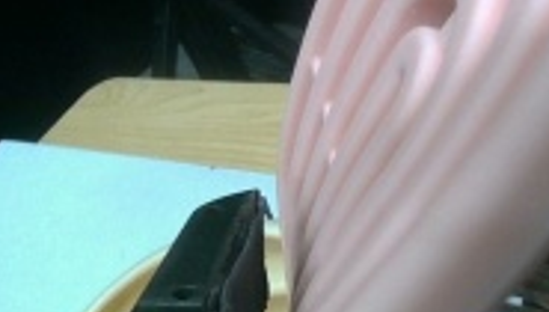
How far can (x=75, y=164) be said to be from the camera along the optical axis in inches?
16.54

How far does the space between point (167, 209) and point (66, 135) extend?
0.174 metres

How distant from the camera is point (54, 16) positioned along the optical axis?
1266 millimetres

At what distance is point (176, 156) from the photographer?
0.418 m

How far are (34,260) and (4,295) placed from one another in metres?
0.024

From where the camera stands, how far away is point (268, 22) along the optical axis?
1463 millimetres

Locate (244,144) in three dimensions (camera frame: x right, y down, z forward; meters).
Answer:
(-0.017, -0.007, 0.401)

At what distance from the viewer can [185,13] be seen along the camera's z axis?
1417 mm

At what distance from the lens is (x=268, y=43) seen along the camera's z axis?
139.5 centimetres

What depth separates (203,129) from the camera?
0.431 m

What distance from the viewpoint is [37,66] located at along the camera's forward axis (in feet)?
4.092

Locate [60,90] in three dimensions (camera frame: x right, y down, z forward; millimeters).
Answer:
(-407, -123, 1298)

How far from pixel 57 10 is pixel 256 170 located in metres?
1.017

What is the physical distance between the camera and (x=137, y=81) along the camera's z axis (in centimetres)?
51.5

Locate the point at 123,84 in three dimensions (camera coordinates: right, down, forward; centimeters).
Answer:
(-11.6, -5.4, 52.1)
